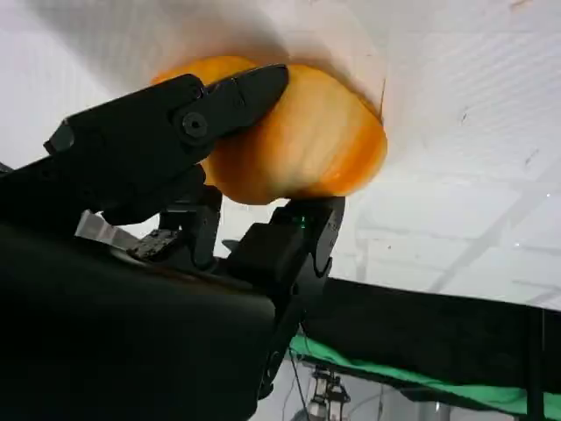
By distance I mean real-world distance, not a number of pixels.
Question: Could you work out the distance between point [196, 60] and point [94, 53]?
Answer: 0.052 meters

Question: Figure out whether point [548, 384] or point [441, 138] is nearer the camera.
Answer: point [441, 138]

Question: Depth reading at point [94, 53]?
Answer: 0.154 meters

